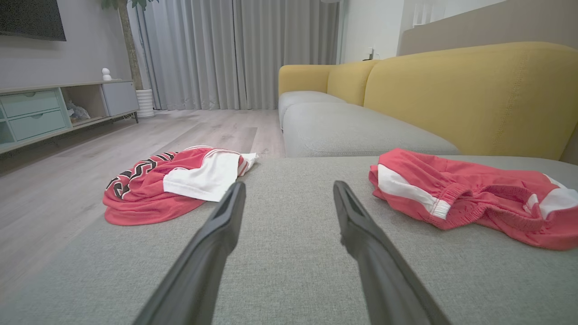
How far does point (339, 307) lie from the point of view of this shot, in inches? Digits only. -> 7.5
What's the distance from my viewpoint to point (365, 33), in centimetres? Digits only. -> 238.3
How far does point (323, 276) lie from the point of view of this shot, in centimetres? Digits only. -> 21.5
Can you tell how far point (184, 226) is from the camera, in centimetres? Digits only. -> 28.2
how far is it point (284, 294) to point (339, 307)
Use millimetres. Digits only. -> 49
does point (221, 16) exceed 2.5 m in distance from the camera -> Yes
